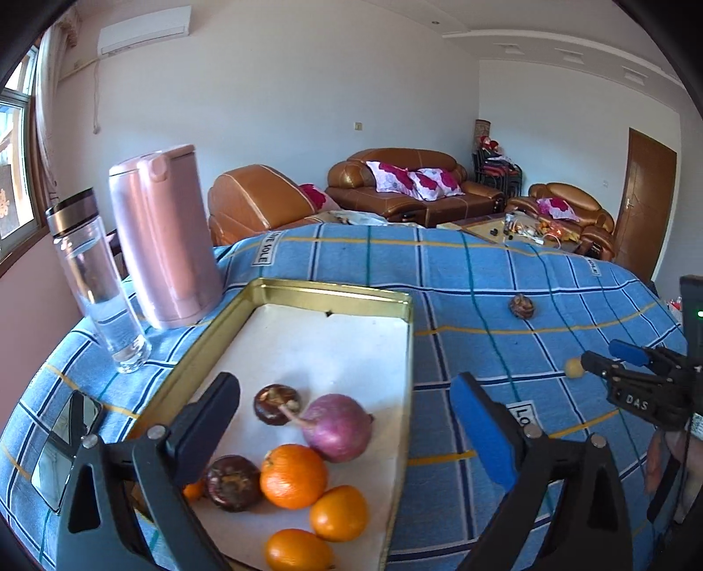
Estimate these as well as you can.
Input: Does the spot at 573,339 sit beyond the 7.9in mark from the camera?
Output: Yes
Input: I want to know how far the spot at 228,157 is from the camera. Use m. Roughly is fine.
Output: About 1.93m
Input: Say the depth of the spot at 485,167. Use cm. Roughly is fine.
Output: About 317cm
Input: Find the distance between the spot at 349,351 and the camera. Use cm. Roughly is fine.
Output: About 28cm
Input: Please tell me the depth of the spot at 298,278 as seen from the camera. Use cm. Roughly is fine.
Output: About 37cm
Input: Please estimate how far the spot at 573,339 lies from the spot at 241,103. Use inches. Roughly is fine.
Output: About 101in
